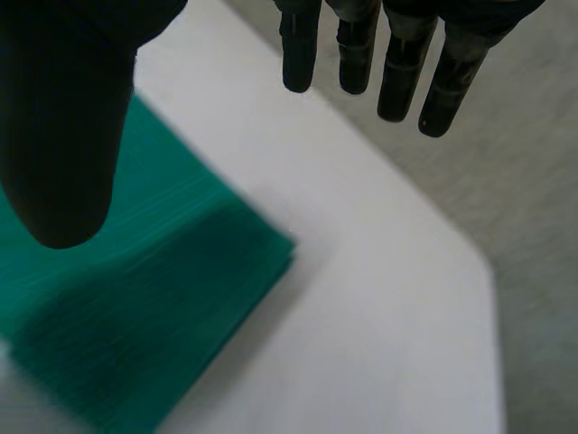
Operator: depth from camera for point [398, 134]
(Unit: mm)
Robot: 598 millimeters.
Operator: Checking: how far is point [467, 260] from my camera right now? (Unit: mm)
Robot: 562 millimeters.
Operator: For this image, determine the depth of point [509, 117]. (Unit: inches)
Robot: 20.5 inches.
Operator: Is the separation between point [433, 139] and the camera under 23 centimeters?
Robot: No.
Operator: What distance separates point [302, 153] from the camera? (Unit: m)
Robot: 0.447 meters.
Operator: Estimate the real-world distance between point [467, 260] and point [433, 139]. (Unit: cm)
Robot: 20.1 centimeters.
